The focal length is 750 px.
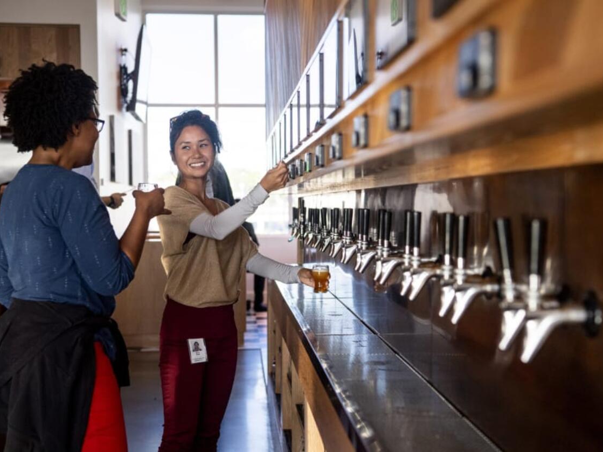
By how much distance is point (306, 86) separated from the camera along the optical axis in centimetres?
316

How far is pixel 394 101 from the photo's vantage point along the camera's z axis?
139 centimetres

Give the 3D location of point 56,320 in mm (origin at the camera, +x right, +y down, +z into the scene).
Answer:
(-722, 278, 2203)

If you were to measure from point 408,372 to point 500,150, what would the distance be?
106 centimetres

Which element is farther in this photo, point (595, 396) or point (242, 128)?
point (242, 128)

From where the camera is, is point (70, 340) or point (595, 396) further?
point (70, 340)

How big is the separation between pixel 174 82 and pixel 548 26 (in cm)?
1026

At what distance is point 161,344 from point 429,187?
4.90 ft

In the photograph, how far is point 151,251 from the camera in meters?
7.03

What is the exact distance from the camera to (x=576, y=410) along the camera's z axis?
1326mm

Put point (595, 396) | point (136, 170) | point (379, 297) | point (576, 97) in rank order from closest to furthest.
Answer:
point (576, 97) → point (595, 396) → point (379, 297) → point (136, 170)

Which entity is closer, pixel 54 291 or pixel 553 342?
pixel 553 342

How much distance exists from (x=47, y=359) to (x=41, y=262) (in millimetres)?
286

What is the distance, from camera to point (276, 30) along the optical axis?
5.34m

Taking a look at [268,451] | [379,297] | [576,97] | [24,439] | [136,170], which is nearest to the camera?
[576,97]

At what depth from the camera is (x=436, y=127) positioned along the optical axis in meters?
1.15

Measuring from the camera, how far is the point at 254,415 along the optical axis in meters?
4.81

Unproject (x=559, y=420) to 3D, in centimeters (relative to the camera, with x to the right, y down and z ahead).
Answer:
(48, 37, 139)

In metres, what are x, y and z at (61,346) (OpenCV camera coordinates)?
(-0.71, 0.35, 2.20)

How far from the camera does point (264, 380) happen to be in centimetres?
579

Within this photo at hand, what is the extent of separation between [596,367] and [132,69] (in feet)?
26.9

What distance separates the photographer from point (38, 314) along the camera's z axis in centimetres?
220

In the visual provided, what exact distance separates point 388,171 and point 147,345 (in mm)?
5249
